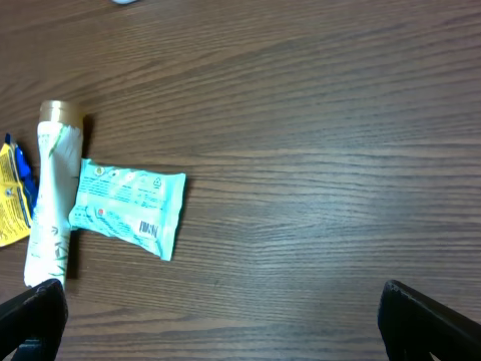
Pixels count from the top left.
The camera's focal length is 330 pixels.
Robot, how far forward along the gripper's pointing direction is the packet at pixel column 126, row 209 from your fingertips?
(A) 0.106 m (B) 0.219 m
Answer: B
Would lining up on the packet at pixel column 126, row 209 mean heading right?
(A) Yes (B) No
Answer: B
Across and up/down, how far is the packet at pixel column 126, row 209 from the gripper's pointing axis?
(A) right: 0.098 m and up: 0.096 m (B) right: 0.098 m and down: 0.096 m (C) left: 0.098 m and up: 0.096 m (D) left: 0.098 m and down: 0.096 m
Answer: D
